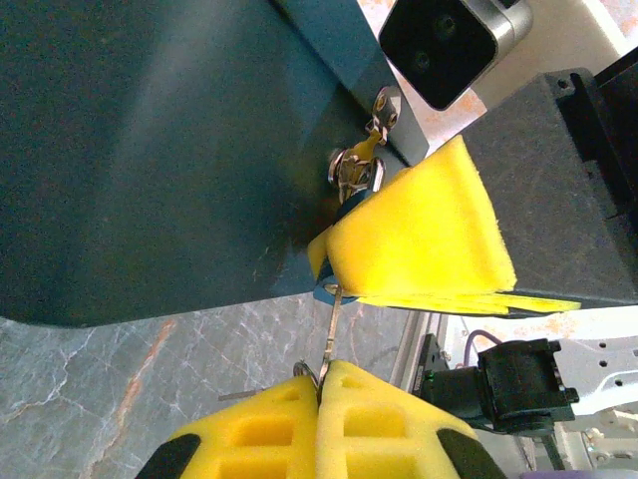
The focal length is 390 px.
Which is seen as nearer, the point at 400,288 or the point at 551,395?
the point at 400,288

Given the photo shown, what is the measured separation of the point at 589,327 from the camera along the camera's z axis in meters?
0.634

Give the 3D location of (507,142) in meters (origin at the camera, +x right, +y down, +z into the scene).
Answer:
(0.045, -0.023, 0.091)

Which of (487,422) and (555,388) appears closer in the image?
(555,388)

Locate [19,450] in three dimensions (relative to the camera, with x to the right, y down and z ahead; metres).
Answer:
(-0.103, 0.073, 0.135)

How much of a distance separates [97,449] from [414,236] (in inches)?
6.09

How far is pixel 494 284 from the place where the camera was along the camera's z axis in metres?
0.082

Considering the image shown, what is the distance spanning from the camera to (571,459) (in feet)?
3.672

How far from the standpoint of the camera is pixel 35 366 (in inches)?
5.78

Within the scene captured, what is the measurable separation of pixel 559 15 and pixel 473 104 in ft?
1.767

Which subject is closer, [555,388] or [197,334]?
[197,334]

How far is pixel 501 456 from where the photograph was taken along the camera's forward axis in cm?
67.6

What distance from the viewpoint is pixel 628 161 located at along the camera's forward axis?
4.07 inches

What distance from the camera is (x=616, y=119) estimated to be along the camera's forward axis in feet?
0.355

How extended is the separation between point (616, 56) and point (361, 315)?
307 mm

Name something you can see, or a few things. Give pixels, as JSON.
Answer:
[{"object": "key", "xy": [333, 318]}]

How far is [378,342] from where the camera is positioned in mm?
408

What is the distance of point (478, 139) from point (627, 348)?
0.390m
